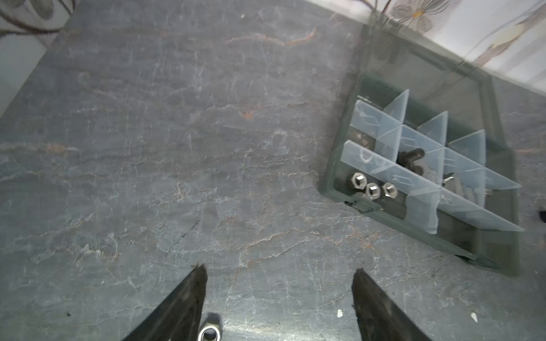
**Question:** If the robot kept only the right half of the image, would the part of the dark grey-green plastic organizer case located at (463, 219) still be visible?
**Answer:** yes

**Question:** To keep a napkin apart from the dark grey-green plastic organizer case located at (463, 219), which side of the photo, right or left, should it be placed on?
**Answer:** left

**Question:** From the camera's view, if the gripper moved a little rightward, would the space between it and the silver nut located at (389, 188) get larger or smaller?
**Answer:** smaller

